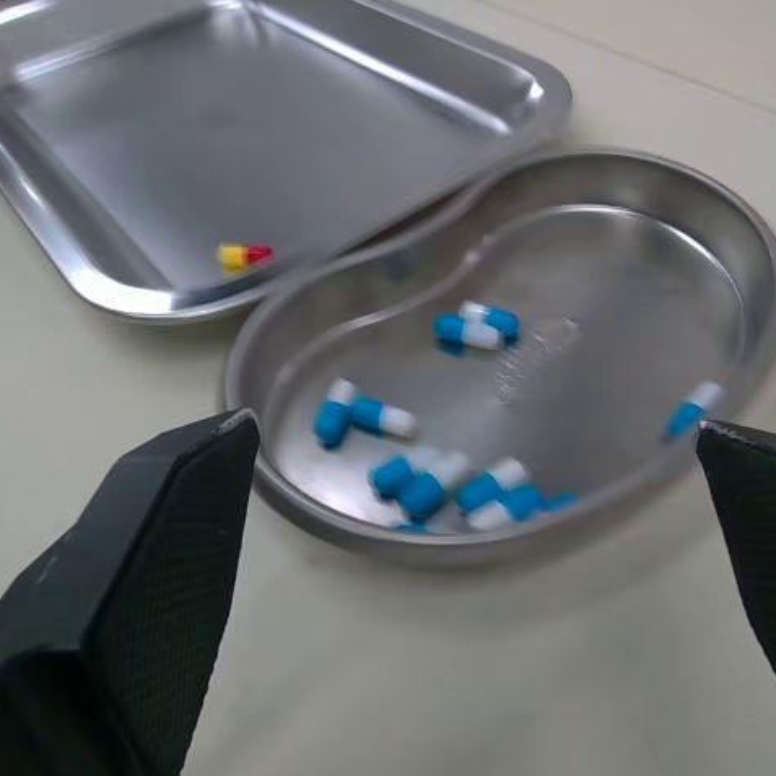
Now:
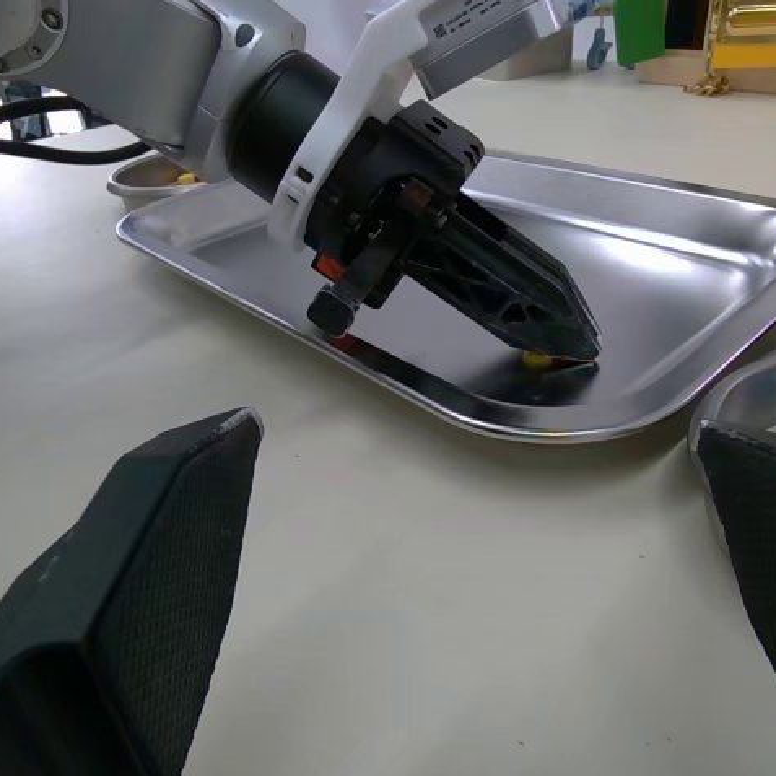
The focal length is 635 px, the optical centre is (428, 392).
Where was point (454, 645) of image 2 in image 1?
[49, 482]
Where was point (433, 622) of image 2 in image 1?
[44, 463]
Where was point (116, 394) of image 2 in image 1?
out of view
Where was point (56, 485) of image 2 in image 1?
out of view
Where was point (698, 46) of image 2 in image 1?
out of view
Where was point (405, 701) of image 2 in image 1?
out of view
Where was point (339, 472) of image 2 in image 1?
[40, 332]
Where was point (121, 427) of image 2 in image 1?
out of view
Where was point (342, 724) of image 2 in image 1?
out of view
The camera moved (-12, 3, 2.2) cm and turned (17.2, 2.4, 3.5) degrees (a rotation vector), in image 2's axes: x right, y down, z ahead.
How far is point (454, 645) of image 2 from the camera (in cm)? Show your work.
In image 1: (49, 482)
Lens distortion: small
With the camera's turn undone = (49, 482) rotated by (-17.2, -2.4, -3.5) degrees = (-17, 726)
Parallax in x = -17 − 454 = -471 px
Pixels from centre = -17 − 428 = -445 px
Depth = (focal length × move right − pixels from centre × move ahead) / parallax = (635 × (-12) − (-445) × 2.2) / (-471) = (-7620 − (-979)) / (-471) = -6641 / (-471) = 14.1 cm
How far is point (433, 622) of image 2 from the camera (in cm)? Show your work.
In image 1: (44, 463)
Lens distortion: small
With the camera's turn undone = (44, 463) rotated by (-17.2, -2.4, -3.5) degrees = (-19, 703)
Parallax in x = -19 − 433 = -452 px
Pixels from centre = -19 − 428 = -447 px
Depth = (focal length × move right − pixels from centre × move ahead) / parallax = (635 × (-12) − (-447) × 2.2) / (-452) = (-7620 − (-983.4)) / (-452) = -6636.6 / (-452) = 14.7 cm
